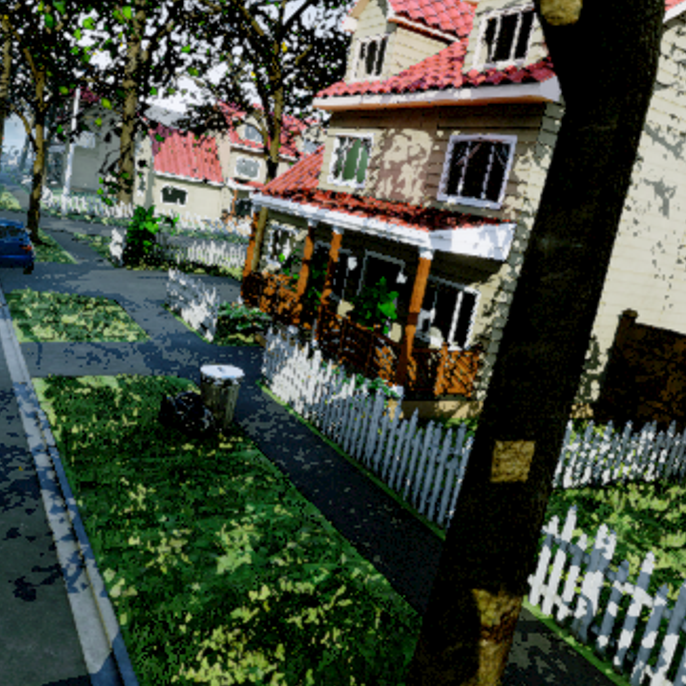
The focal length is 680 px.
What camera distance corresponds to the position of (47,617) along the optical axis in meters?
5.81

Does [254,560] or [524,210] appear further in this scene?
[524,210]

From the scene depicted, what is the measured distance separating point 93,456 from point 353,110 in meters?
12.3

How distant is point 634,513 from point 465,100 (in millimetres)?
8296

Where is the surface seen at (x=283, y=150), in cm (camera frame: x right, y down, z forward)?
(-461, -1485, 5150)

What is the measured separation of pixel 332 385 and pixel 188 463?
9.39 ft

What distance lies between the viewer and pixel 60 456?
8.82 meters

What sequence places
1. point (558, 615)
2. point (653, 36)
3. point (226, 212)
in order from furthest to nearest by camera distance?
1. point (226, 212)
2. point (558, 615)
3. point (653, 36)

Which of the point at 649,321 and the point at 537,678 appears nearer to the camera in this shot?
the point at 537,678

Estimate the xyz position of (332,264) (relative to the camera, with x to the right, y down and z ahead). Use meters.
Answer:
(-0.25, -1.73, 14.75)

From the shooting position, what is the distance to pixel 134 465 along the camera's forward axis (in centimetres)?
887

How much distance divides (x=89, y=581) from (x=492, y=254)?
29.4 ft

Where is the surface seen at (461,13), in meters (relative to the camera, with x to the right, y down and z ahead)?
(3.12, -8.76, 17.78)

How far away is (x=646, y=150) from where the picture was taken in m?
13.9

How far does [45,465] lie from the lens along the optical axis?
8.51 m

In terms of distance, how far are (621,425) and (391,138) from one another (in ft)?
27.5

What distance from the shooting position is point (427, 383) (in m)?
14.0

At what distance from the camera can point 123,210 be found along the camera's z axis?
44993 mm

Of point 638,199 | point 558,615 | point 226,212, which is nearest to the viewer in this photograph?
point 558,615

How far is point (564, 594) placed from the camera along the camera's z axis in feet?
23.0

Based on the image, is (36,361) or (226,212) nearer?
(36,361)

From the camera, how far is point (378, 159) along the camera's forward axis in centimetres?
1666

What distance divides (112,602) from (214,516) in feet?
6.16
